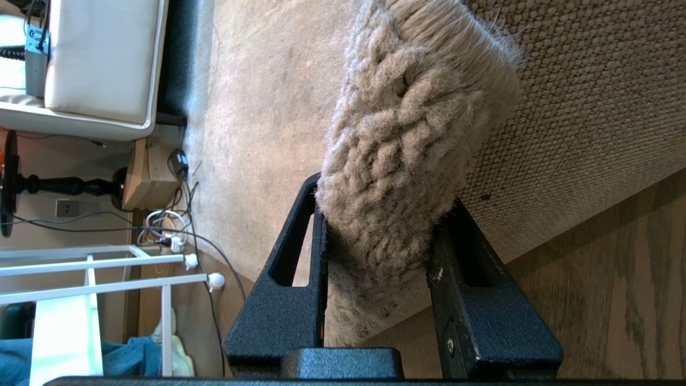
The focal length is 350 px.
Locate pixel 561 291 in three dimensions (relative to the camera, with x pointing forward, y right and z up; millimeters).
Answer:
(389, 234, -104)

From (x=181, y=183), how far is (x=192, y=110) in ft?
0.970

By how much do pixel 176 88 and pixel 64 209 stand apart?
0.862m

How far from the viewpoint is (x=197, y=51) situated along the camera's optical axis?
1.336 m

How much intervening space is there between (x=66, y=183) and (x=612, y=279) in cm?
206.7

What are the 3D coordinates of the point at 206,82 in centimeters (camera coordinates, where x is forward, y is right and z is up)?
(125.8, -51.9, 41.7)

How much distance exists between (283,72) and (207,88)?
0.531 m

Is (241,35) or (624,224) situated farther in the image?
(241,35)

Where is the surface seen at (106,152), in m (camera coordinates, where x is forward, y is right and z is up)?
(1.750, -1.229, 0.229)

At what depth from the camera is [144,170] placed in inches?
54.02

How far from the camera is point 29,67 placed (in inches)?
42.88

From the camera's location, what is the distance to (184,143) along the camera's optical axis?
142.4 centimetres

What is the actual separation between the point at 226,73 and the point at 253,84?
0.695 ft

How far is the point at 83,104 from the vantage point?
3.739 feet

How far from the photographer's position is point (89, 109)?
3.776 feet

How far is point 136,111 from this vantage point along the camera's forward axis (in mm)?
1233

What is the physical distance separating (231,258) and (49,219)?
4.231 feet

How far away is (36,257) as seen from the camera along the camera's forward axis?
1.283m

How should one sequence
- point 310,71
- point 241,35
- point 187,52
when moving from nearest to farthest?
point 310,71 < point 241,35 < point 187,52

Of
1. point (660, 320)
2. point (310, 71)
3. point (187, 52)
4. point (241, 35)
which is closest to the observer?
point (660, 320)

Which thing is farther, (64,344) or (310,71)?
(64,344)

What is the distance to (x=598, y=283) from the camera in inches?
14.31

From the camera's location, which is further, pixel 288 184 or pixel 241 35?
pixel 241 35
